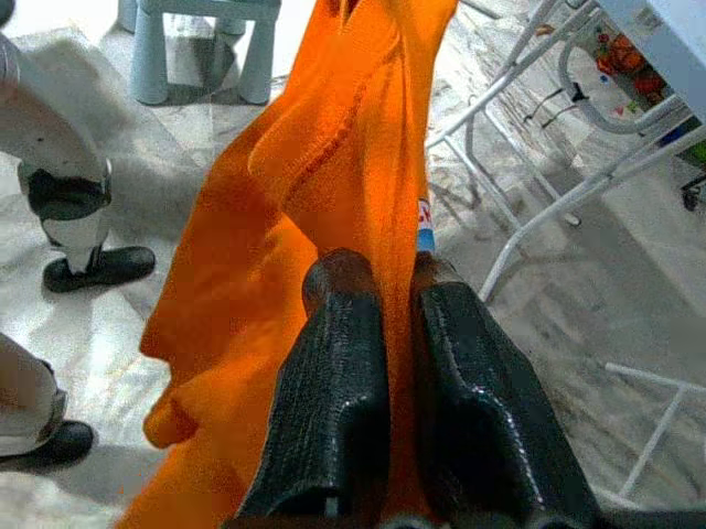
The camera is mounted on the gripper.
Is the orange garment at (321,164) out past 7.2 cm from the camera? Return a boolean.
true
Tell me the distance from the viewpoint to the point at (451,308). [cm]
6.8
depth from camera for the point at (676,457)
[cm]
115.7
